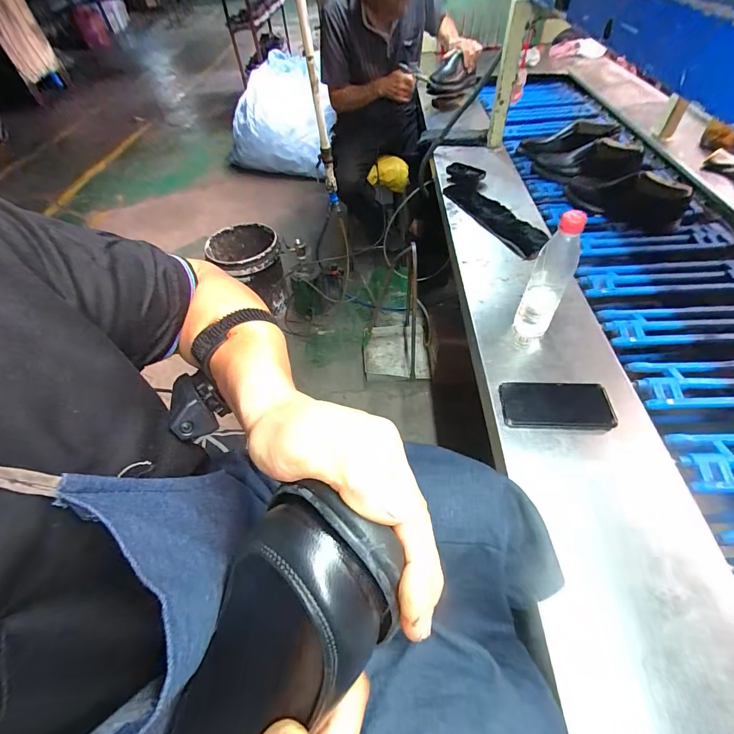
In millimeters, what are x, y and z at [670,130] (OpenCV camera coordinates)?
(1071, -834, 1278)

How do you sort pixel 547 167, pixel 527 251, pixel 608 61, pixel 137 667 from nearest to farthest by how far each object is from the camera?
1. pixel 137 667
2. pixel 527 251
3. pixel 547 167
4. pixel 608 61

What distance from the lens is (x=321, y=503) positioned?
163mm

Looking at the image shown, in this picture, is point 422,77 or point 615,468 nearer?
point 615,468

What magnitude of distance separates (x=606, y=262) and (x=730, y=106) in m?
0.547

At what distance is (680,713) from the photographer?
36.5cm

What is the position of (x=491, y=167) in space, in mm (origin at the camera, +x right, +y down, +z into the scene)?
(419, -672, 1223)

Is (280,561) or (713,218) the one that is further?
(713,218)

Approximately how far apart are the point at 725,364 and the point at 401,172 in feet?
5.193

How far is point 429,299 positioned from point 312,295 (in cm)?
66.0

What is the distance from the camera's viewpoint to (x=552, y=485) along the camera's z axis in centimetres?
52.2

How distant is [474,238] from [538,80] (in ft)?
5.143

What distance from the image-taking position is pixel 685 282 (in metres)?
0.831

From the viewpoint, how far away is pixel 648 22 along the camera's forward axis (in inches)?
20.57

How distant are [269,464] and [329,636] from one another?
7.6 centimetres

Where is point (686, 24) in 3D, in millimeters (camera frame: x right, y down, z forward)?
(405, -434, 460)

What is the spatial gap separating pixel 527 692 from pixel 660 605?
0.649ft

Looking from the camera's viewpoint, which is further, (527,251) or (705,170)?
(705,170)

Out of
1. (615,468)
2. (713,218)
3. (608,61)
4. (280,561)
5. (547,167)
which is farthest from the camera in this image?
(608,61)

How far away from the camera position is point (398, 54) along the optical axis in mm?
1660

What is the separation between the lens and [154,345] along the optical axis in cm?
30.0

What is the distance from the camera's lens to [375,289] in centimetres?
226.2

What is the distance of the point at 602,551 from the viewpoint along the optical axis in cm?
46.1
